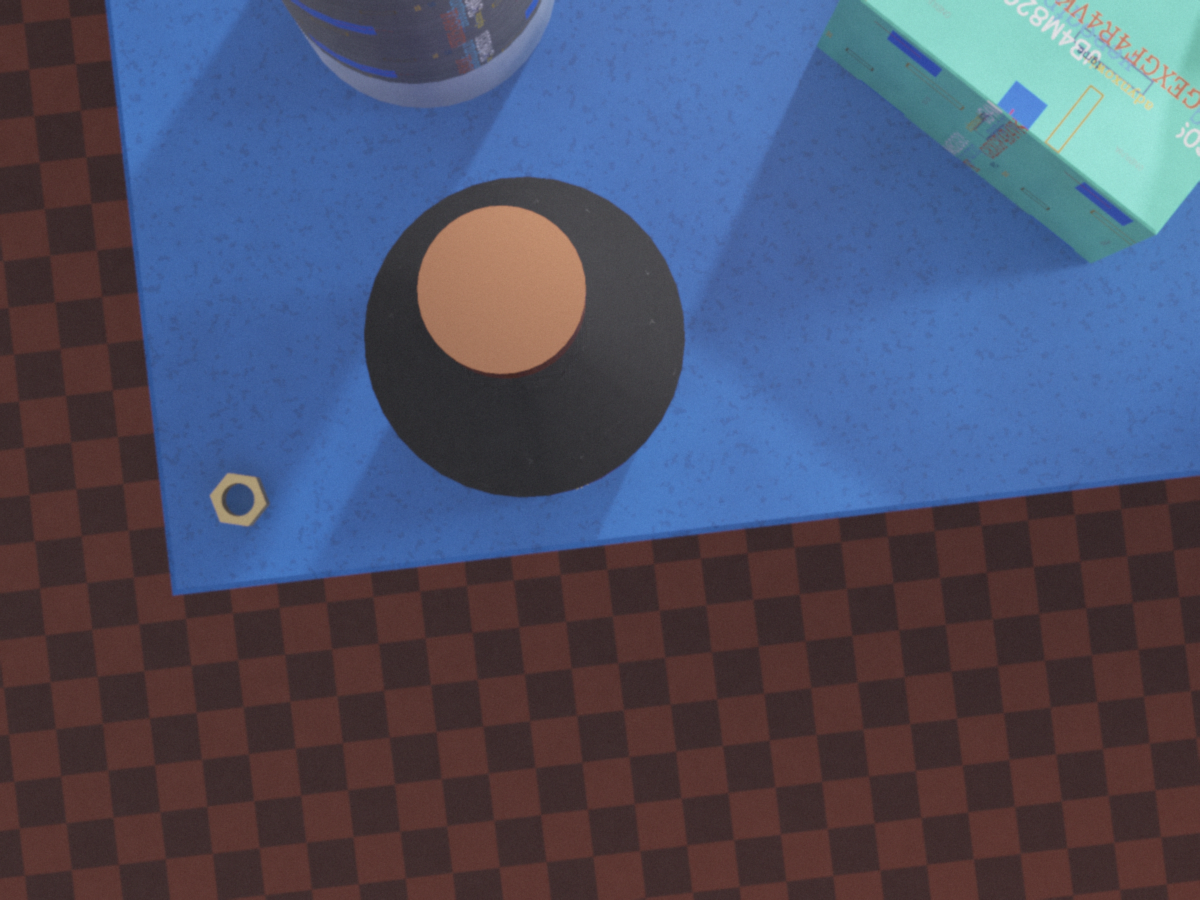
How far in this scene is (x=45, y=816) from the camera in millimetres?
1463

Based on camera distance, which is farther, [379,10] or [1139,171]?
[1139,171]

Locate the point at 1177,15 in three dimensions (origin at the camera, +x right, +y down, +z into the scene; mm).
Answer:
(169, -127, 579)

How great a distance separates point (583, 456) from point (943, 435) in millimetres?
233

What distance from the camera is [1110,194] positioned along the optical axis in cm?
57.8

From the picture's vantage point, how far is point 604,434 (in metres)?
0.450

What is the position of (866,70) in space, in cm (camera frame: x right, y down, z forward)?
(8.6, -12.2, 64.0)

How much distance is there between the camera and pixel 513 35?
60.9 centimetres

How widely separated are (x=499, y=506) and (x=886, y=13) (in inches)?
7.93

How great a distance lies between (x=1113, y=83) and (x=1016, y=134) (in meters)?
0.031

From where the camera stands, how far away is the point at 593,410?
438mm

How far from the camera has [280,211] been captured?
655 millimetres

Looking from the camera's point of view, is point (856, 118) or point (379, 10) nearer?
point (379, 10)

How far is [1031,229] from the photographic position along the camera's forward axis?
656 mm

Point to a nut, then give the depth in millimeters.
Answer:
[222, 504], 646 millimeters

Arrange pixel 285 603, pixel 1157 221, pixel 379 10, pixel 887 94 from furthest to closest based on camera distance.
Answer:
pixel 285 603 → pixel 887 94 → pixel 1157 221 → pixel 379 10

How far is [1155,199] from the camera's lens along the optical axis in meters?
0.578

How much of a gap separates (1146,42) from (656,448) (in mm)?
199
